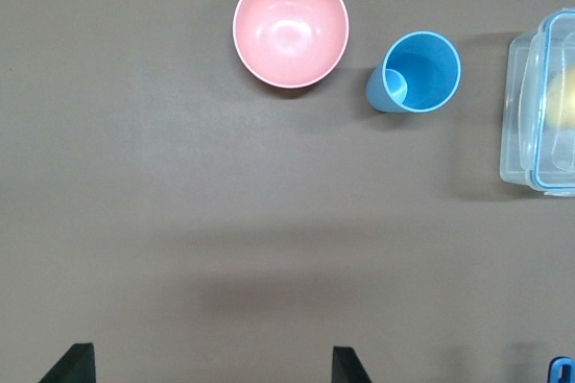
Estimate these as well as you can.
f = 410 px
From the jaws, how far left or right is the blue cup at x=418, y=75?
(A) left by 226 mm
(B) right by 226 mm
B
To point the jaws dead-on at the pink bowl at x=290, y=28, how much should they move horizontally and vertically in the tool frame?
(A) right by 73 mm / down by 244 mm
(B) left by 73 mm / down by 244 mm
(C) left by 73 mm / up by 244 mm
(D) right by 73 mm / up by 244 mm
D
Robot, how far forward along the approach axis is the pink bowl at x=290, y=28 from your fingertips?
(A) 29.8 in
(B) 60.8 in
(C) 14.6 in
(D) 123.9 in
C
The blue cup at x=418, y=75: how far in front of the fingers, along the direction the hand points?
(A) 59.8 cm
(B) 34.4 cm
B
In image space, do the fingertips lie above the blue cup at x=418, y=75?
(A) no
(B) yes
A
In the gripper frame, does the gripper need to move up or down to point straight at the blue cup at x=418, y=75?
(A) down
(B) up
B
